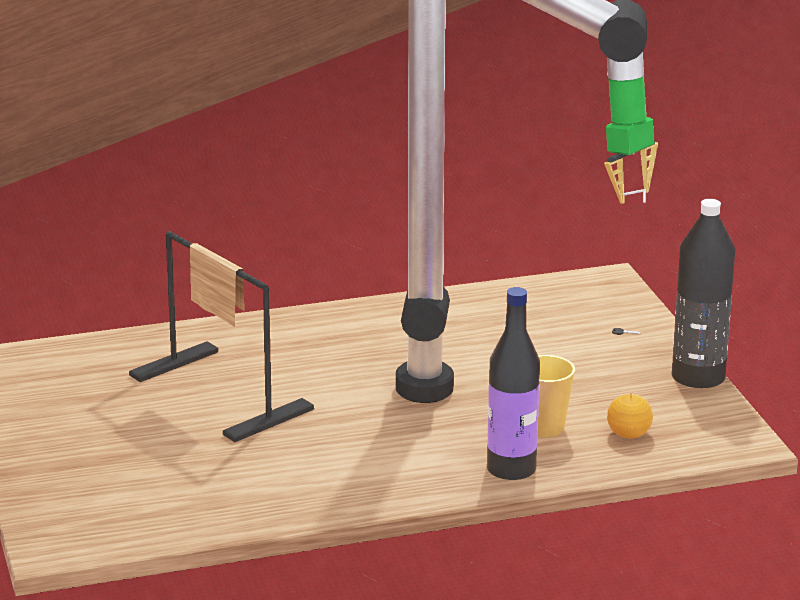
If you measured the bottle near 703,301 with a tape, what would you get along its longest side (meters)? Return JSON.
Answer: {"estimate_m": 0.32}
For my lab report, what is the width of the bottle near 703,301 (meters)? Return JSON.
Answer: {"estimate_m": 0.09}
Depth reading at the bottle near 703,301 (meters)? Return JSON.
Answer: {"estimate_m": 3.76}
